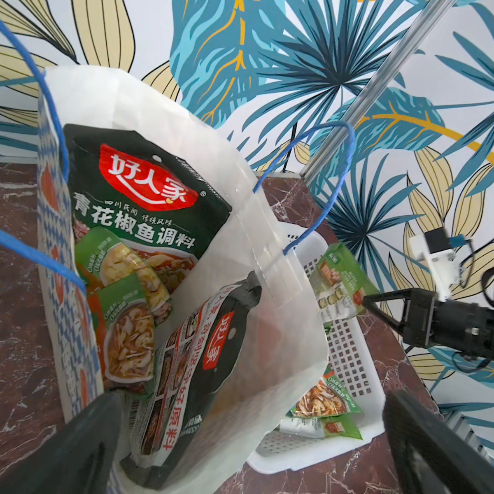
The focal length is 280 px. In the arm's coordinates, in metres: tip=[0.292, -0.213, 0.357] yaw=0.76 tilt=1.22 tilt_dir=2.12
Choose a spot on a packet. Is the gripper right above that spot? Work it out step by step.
Packet: at (196, 359)
Going straight down, the gripper lands at: (106, 467)
Gap right in the image ≈ 0.025 m
Gap up in the image ≈ 0.060 m
Image right, in the arm's axes = (cos(yaw), sin(yaw)) = (cos(0.76), sin(0.76)) = (0.725, 0.689)
Image up, in the arm's axes = (-sin(yaw), cos(yaw)) = (-0.689, 0.725)
Move = gap right × image right + gap up × image up = 0.025 × (0.725, 0.689) + 0.060 × (-0.689, 0.725) = (-0.023, 0.061) m
Target = tip + move = (0.292, -0.213) + (-0.023, 0.061) = (0.269, -0.152) m
Length of the move = √((-0.023)² + 0.061²) = 0.065 m
Lined up (within 0.02 m)? 0.065 ≥ 0.02, so no
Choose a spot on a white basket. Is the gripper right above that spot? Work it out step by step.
White basket: at (284, 451)
Going straight down, the gripper lands at: (106, 467)
Gap right in the image ≈ 0.184 m
Gap up in the image ≈ 0.014 m
Image right, in the arm's axes = (cos(yaw), sin(yaw)) = (cos(0.76), sin(0.76)) = (0.725, 0.689)
Image up, in the arm's axes = (-sin(yaw), cos(yaw)) = (-0.689, 0.725)
Move = gap right × image right + gap up × image up = 0.184 × (0.725, 0.689) + 0.014 × (-0.689, 0.725) = (0.124, 0.137) m
Target = tip + move = (0.292, -0.213) + (0.124, 0.137) = (0.416, -0.076) m
Length of the move = √(0.124² + 0.137²) = 0.185 m
Lined up (within 0.02 m)? 0.185 ≥ 0.02, so no
